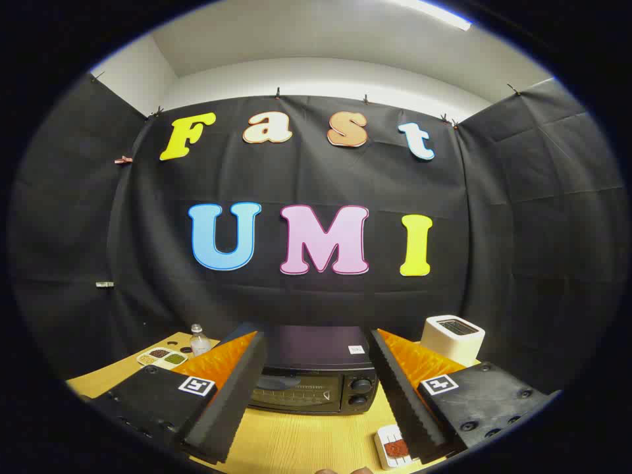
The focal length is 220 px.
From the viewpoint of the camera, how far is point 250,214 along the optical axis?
2.817ft

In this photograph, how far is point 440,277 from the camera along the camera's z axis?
88.9cm

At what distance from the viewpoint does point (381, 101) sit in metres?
0.969

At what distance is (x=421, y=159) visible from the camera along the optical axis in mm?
951

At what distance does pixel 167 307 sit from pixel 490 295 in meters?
1.590

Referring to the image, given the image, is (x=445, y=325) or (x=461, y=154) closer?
(x=445, y=325)

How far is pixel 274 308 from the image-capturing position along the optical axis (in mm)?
815

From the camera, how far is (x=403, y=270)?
0.875 meters

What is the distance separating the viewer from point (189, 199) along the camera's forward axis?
33.10 inches

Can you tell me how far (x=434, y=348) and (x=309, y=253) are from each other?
0.613 m

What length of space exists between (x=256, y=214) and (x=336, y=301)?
523mm

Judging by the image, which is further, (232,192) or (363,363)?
(232,192)

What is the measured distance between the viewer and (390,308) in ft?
2.771

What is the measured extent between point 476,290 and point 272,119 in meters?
1.454

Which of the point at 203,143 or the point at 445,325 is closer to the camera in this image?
the point at 445,325

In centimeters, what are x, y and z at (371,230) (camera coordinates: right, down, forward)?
(23.4, -3.5, 88.9)

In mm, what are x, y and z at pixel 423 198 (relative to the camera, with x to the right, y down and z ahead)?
(512, -216, 927)

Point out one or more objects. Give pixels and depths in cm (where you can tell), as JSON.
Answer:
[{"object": "food tray", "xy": [393, 449]}, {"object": "shut toaster oven", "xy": [318, 378], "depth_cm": 28.4}, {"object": "bench", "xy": [299, 440]}]
